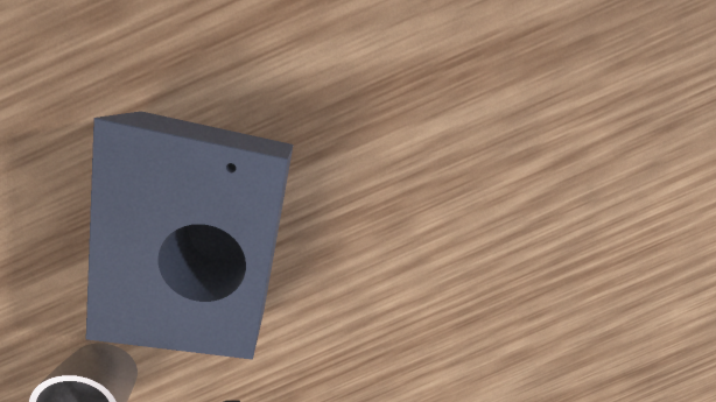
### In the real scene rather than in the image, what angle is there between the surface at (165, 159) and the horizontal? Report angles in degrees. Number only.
0

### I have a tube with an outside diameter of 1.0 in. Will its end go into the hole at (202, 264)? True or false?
True

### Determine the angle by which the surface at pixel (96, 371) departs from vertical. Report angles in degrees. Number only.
2

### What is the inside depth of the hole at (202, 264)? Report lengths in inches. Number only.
2.0

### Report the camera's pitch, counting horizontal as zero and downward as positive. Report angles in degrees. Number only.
75

